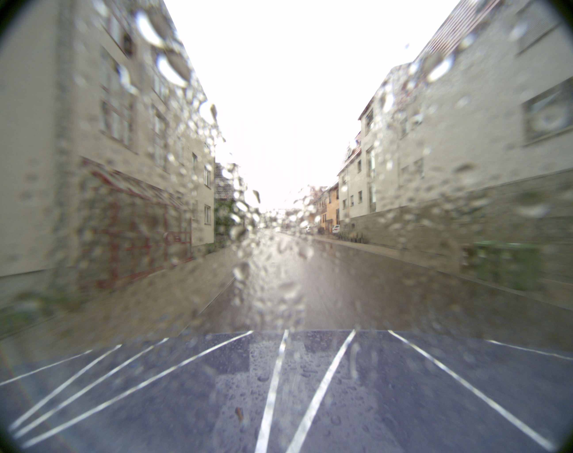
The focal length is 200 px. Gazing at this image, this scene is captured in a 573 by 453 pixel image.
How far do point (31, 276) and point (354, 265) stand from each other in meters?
8.89

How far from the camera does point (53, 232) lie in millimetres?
3986

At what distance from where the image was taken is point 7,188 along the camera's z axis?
338 cm

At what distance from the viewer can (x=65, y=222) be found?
13.8ft

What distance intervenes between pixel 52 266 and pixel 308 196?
48.7 meters

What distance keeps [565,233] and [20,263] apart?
12031 mm

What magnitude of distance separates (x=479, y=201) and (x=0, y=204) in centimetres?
1245

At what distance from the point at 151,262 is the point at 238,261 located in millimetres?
4211

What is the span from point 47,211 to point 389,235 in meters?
15.2

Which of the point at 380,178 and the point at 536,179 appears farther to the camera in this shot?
the point at 380,178

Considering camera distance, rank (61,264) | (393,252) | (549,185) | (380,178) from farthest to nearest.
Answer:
1. (380,178)
2. (393,252)
3. (549,185)
4. (61,264)

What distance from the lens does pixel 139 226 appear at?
17.5 ft

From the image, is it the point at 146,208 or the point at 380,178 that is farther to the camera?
the point at 380,178

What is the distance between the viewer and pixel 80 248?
4.36 metres

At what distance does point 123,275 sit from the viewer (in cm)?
476

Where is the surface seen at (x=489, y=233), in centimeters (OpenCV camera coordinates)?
(705, 18, 704)

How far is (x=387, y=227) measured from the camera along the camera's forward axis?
45.5 feet

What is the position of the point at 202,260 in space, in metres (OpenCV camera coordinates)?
(-4.07, 1.52, 9.62)

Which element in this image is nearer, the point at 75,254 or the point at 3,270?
the point at 3,270

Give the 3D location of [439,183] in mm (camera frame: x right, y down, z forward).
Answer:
(6952, -2075, 9238)

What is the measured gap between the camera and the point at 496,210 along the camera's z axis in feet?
22.2

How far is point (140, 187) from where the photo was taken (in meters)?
6.50

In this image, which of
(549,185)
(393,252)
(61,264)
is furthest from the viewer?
(393,252)
